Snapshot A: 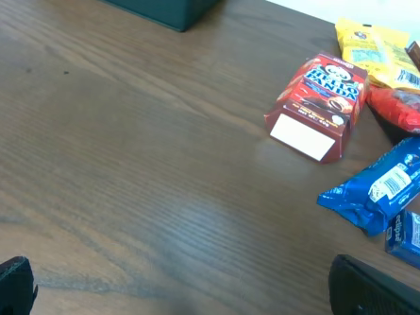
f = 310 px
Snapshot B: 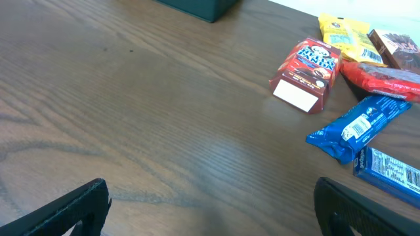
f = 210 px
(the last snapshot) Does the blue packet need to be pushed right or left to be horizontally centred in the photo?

left

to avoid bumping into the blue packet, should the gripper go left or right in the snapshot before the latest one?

left

